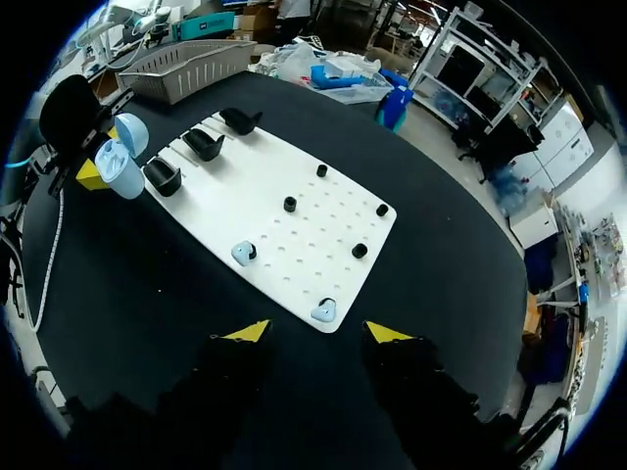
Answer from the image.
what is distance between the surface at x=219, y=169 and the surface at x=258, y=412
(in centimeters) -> Approx. 25.0 cm
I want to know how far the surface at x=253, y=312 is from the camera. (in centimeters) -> Approx. 16.5 cm
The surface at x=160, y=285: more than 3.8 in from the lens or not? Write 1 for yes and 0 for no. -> 1
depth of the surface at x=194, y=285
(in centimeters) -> Approx. 16.1 cm
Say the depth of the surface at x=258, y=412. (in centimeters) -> Approx. 13.1 cm
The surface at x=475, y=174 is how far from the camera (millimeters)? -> Approx. 1854 mm
